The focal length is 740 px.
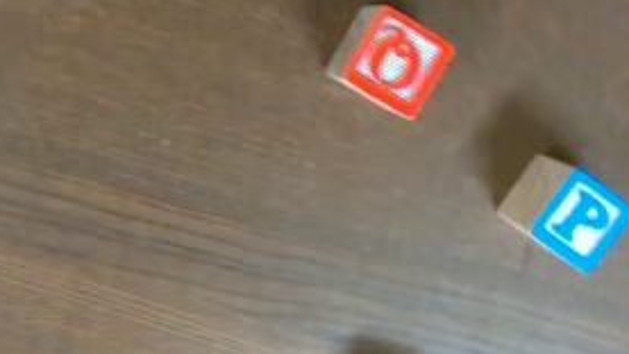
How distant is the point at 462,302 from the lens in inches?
12.48

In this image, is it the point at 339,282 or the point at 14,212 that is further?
the point at 339,282

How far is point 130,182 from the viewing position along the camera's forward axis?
284mm

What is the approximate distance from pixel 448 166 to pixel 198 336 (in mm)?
124

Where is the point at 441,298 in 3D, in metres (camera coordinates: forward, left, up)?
(0.315, -0.052, -0.050)

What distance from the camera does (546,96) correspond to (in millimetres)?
313

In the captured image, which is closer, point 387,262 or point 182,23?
point 182,23

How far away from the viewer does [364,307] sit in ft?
1.017

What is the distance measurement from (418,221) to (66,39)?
15.7 cm

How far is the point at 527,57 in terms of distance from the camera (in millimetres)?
308

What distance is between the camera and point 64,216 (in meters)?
0.282

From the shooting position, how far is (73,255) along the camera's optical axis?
28.5cm

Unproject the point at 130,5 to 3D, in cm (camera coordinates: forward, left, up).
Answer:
(27.3, 7.0, 6.5)

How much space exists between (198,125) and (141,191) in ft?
0.112

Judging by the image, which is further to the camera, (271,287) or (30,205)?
(271,287)

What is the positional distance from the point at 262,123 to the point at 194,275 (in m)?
0.067

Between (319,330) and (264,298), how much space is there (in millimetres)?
27

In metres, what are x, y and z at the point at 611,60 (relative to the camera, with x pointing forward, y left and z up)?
(0.315, -0.122, 0.049)

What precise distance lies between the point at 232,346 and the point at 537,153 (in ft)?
0.490

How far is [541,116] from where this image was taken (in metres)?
0.314

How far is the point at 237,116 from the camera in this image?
0.288 metres
